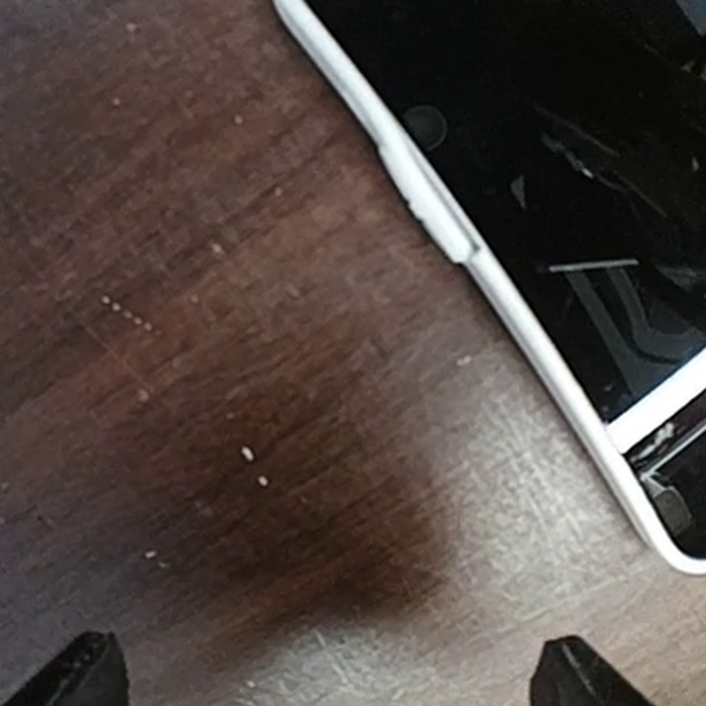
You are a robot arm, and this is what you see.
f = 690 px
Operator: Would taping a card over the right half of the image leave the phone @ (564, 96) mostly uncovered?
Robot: no
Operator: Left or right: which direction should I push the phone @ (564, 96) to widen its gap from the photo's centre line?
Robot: right
